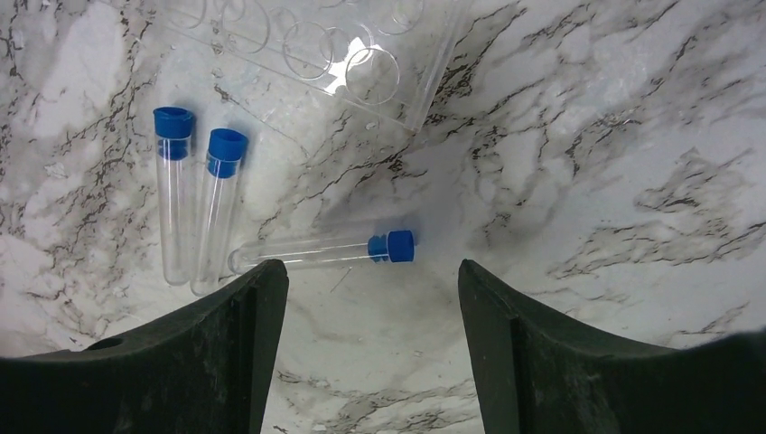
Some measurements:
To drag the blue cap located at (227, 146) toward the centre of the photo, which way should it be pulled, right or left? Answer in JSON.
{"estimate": "right"}
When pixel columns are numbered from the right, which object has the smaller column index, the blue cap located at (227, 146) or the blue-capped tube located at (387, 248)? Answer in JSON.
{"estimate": "the blue-capped tube"}
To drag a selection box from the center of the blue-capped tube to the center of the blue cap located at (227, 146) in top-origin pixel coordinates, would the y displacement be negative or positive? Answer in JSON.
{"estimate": "negative"}
